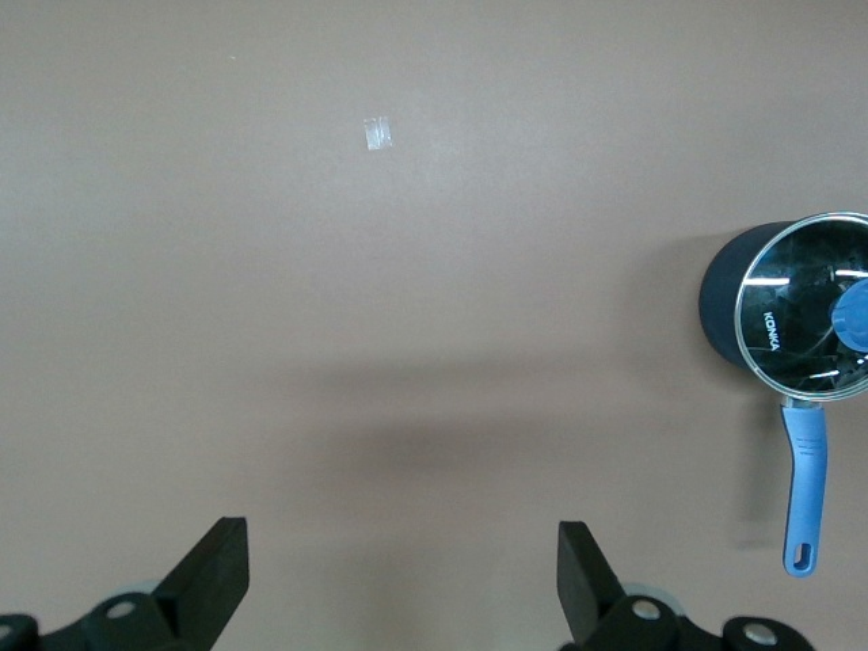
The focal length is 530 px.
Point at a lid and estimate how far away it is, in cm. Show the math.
Pixel: (803, 297)
Opposite edges: (801, 221), (801, 398)
Apparent size = 398 - 221 = 177 px
Actual size: about 15.9 cm
Depth = focal length * actual size / apparent size = 530 * 15.9 / 177 = 47.6 cm
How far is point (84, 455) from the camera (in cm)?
58.1
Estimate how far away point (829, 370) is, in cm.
47.0
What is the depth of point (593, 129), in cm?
52.1
